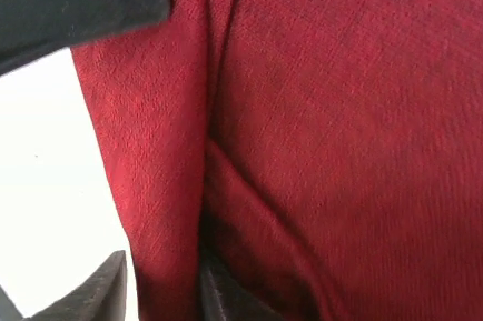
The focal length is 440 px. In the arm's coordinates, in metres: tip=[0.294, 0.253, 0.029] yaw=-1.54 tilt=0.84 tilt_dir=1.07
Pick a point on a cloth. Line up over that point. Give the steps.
Cloth: at (322, 120)
Spot straight below the gripper: (190, 243)
Offset right in the picture ≈ 0.045 m
Offset up in the picture ≈ 0.056 m
Picture right, in the arm's axes = (cos(yaw), sin(yaw)) = (cos(-1.54), sin(-1.54)) = (0.031, -1.000)
Picture up, in the arm's axes = (-sin(yaw), cos(yaw)) = (1.000, 0.031)
Move = offset right * picture right + offset up * picture up = 0.045 * (0.031, -1.000) + 0.056 * (1.000, 0.031) = (0.057, -0.043) m
New position = tip + move = (0.294, 0.253) + (0.057, -0.043) = (0.351, 0.210) m
Length of the move = sqrt(0.057^2 + (-0.043)^2) = 0.071 m
Lined up before the move (within 0.02 m)? 0.071 >= 0.02, so no
